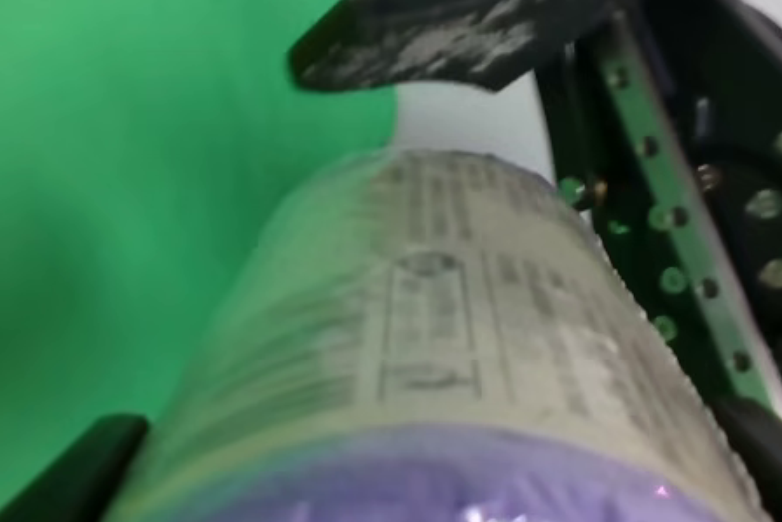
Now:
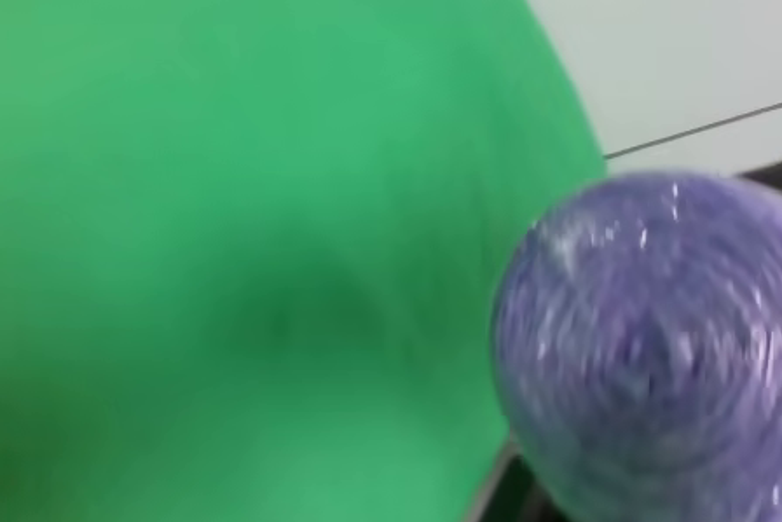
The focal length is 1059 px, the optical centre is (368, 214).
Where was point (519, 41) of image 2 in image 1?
out of view
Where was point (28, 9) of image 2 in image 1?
out of view
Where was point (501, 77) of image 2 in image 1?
out of view
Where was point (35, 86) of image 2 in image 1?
out of view
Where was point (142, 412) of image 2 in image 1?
out of view
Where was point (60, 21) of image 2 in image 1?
out of view
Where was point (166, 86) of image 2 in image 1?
out of view
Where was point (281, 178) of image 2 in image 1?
out of view
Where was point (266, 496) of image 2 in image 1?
out of view
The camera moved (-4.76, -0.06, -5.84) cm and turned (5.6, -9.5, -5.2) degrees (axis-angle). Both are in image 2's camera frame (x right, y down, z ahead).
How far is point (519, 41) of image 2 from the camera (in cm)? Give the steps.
Same point in image 1: out of view, so can't triangulate
Depth by eye ≈ 63.3 cm
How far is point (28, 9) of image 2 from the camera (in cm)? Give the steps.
Same point in image 1: out of view, so can't triangulate
Depth by eye ≈ 41.9 cm
